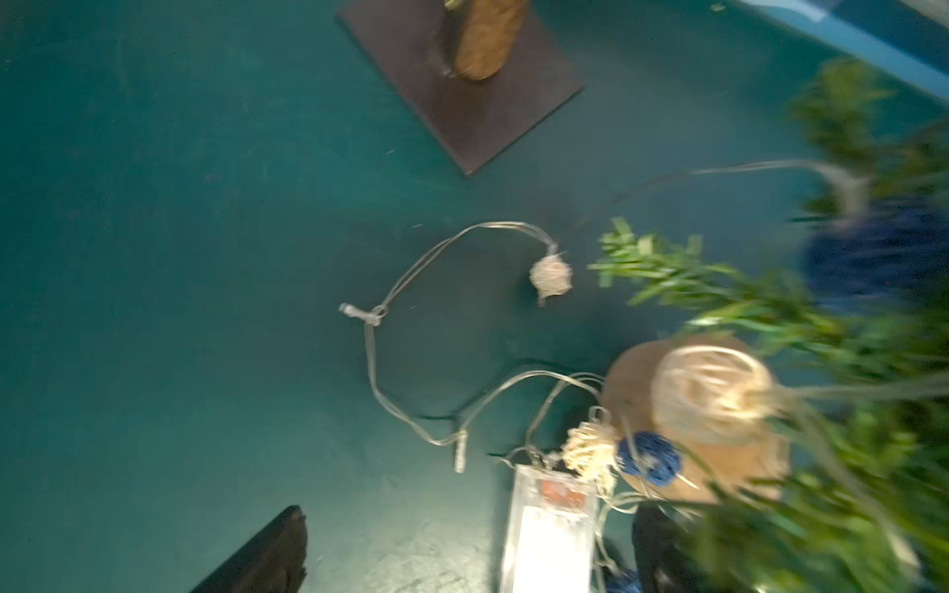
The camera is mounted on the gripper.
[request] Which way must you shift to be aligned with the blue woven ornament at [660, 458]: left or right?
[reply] right
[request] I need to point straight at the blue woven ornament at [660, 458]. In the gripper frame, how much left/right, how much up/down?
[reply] right: 9.9 centimetres, down: 5.0 centimetres
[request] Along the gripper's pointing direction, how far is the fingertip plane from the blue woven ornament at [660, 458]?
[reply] about 6.0 centimetres
